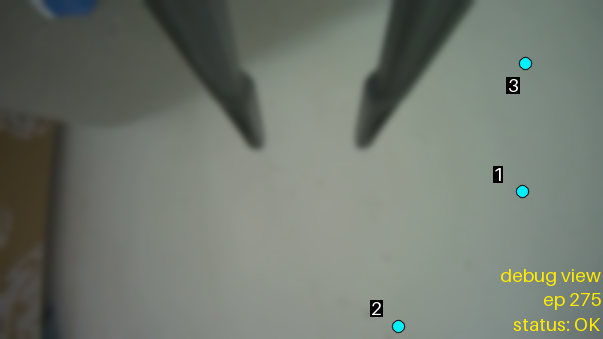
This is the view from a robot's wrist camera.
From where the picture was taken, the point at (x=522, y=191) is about 0.31m away.
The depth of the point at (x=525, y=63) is 0.33m.
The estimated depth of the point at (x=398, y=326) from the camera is 0.36m.
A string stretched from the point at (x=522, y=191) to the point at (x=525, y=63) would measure 0.20m.
